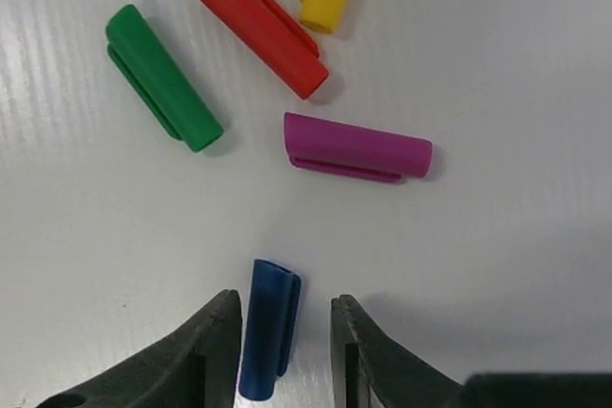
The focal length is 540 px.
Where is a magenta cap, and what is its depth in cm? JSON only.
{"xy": [320, 145], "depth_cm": 14.7}
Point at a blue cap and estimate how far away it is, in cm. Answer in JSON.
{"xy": [276, 288], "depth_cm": 15.6}
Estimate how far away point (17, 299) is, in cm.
16.3
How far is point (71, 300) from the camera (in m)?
0.163
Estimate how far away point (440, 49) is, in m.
0.152
